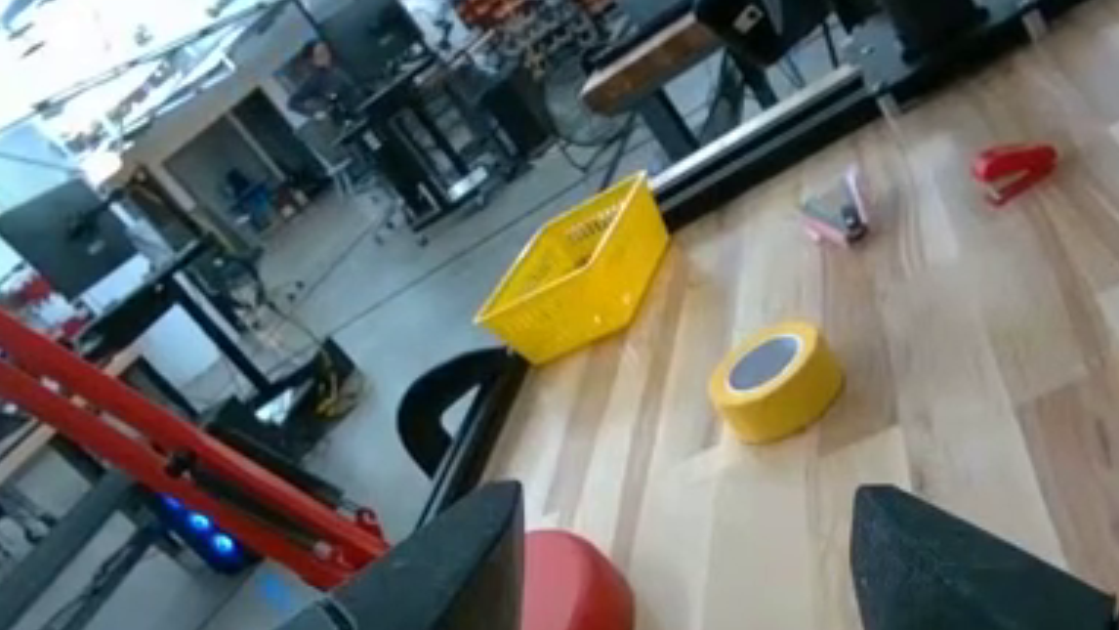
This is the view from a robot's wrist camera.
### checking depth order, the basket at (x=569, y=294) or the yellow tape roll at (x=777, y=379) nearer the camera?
the yellow tape roll

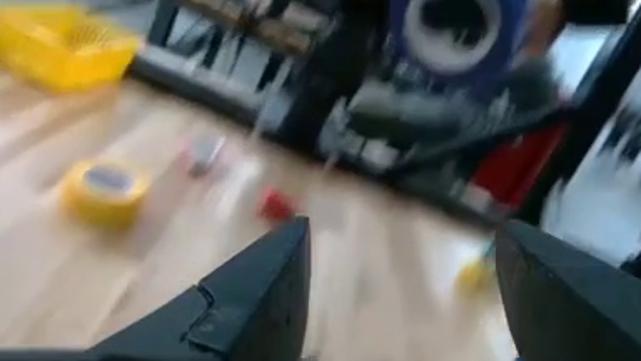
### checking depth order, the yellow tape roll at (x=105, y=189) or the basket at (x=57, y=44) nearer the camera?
the yellow tape roll

